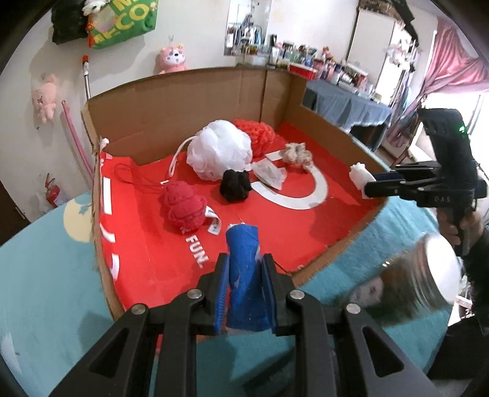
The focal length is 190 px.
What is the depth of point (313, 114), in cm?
30.0
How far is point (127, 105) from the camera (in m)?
0.185
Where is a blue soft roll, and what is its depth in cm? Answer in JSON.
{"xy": [244, 269], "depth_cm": 11.5}
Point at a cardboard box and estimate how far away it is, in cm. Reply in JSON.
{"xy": [183, 97], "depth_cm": 22.5}
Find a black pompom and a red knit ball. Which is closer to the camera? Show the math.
Black pompom: at (235, 184), depth ≈ 21.8 cm
Red knit ball: at (183, 204), depth ≈ 19.2 cm
Comparison: 19.2 < 21.8
Closer to the camera: red knit ball
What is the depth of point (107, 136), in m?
0.195
